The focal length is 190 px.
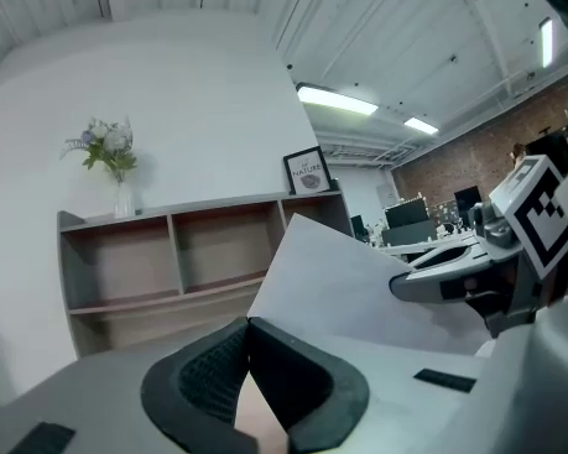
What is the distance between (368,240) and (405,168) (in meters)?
3.619

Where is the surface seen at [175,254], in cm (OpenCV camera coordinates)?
(-26.9, 6.9, 41.2)

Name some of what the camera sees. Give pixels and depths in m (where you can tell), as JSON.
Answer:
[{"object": "sheet", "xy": [345, 285]}, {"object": "flower vase", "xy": [114, 155], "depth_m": 0.384}]

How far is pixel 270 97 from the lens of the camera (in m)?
0.839

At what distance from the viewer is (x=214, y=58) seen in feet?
2.480

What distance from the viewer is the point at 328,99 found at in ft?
6.275

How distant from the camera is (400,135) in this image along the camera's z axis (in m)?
4.171

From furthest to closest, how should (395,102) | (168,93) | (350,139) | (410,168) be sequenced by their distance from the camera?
(410,168), (350,139), (395,102), (168,93)

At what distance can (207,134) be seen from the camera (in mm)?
654

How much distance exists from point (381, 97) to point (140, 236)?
3.820 m

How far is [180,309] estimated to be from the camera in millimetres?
499

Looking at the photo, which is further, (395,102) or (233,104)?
(395,102)

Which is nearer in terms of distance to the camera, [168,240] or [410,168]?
[168,240]

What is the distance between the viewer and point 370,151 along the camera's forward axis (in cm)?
477.4

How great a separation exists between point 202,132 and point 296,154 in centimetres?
39.5

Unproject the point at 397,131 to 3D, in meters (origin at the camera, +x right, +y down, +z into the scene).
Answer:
(2.753, -2.207, 3.963)

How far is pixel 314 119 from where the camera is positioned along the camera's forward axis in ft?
9.748

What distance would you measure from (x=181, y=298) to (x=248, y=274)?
257mm
